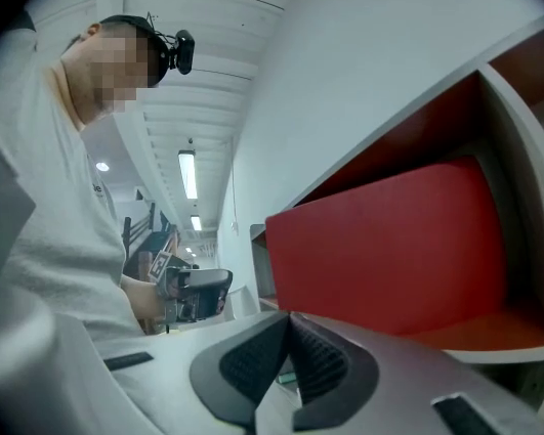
point (390, 136) depth value: 0.117 meters.
point (296, 158) distance from viewpoint: 0.529 meters.
point (259, 247) z distance from camera: 0.552 meters.
